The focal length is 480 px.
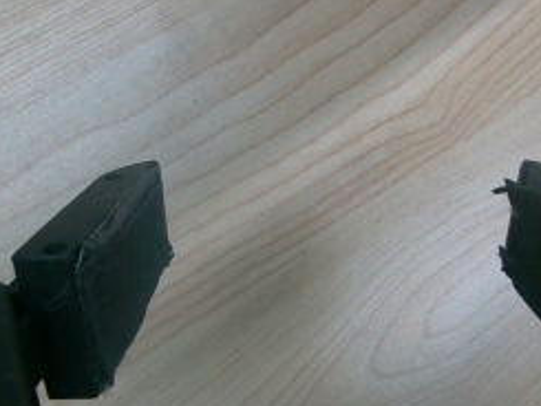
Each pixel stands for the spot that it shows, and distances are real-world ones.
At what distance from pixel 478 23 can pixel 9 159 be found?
164 millimetres

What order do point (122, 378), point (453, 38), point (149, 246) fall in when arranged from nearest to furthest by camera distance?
point (149, 246) < point (122, 378) < point (453, 38)

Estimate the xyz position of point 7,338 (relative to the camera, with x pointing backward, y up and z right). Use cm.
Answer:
(-6.4, -1.8, -3.4)

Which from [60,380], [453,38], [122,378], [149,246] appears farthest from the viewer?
[453,38]

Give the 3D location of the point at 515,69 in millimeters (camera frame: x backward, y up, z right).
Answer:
(-166, 48, 89)

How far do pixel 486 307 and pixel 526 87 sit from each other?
0.08m

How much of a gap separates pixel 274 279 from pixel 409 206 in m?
0.05

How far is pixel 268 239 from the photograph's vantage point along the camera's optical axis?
152 mm

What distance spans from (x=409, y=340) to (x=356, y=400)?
0.082 feet

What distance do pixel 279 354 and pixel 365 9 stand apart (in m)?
0.12

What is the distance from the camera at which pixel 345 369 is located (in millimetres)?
148

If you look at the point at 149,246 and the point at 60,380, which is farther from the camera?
the point at 149,246

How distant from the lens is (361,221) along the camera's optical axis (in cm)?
15.4

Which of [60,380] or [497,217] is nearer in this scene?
[60,380]

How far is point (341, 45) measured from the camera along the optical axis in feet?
0.53

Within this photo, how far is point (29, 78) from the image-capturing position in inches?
6.06

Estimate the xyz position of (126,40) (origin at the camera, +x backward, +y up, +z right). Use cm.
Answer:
(-15.8, 5.3, -4.6)

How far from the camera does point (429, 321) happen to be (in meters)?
0.15

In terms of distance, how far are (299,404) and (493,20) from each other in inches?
5.87

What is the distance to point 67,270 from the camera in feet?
0.23

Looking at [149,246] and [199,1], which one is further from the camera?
[199,1]

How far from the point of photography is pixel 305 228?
0.502 ft

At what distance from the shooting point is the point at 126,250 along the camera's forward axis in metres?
0.09
